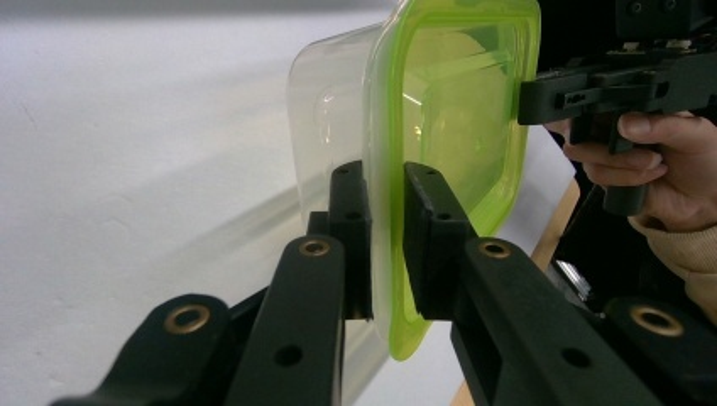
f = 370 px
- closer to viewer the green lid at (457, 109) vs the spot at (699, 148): The green lid at (457, 109).
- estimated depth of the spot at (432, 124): 0.174 m.
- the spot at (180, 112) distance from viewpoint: 0.178 m.
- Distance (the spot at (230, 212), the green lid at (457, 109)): 0.119 m.
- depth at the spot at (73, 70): 0.157 m.
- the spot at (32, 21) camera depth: 0.157 m.
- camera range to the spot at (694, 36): 0.221 m.
